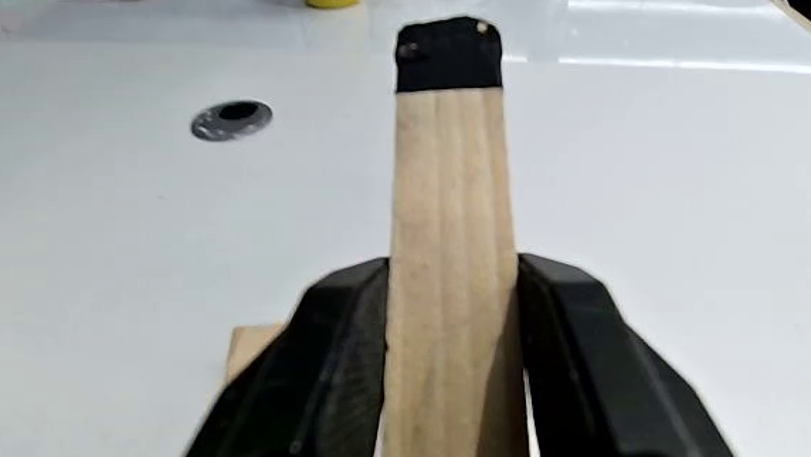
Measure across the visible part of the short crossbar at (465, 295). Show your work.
Real size ≈ 2.6 cm
Edge pixels: (389, 295), (515, 295)
Size in the image = 515 - 389 = 126 px
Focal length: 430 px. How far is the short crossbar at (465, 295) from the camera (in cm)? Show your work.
Depth = focal length * real size / size in the image = 430 * 2.6 / 126 = 8.9 cm
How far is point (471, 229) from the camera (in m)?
0.094
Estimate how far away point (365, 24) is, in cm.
48.3
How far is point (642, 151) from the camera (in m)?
0.298
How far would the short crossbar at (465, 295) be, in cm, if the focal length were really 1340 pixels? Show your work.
Depth = focal length * real size / size in the image = 1340 * 2.6 / 126 = 27.7 cm
